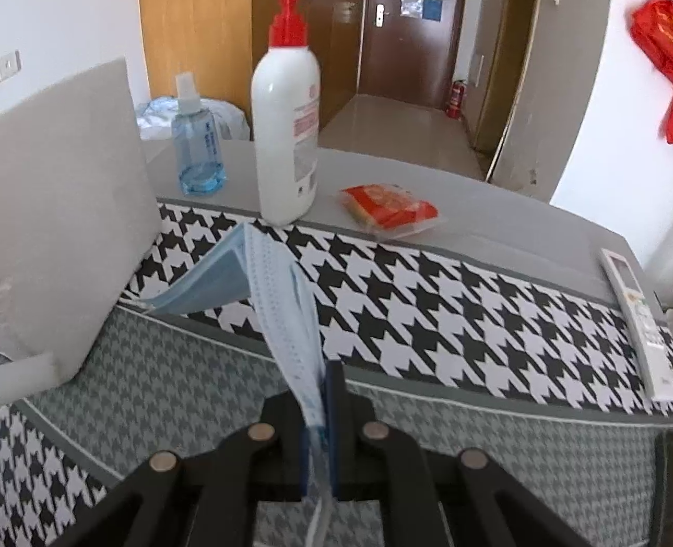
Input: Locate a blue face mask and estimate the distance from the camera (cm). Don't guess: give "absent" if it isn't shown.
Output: x=264, y=290, 11.9 centimetres
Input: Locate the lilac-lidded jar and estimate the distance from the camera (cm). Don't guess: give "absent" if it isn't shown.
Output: absent
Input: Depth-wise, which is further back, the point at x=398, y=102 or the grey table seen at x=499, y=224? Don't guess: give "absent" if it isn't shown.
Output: the point at x=398, y=102
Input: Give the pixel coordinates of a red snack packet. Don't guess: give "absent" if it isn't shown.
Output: x=389, y=207
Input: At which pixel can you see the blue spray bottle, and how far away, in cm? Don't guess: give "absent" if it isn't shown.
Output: x=198, y=139, 26.4 centimetres
